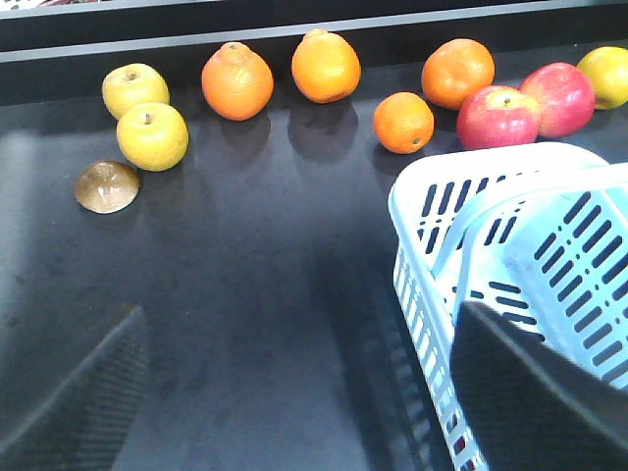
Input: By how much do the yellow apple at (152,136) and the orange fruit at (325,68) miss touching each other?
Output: 161 millimetres
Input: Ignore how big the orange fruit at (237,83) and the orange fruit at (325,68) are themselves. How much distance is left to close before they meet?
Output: 26 millimetres
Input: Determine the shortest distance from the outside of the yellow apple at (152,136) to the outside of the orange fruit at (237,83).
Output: 60 millimetres
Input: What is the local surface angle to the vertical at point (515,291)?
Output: 90 degrees
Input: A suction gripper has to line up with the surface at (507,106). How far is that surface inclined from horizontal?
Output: 8 degrees
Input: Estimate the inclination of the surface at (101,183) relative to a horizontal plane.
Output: 21 degrees
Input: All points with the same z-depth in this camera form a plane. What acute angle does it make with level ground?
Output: 36 degrees
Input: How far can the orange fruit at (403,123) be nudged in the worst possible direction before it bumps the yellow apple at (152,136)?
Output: 230 millimetres
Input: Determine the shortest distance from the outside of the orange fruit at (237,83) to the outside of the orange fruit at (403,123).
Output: 140 millimetres
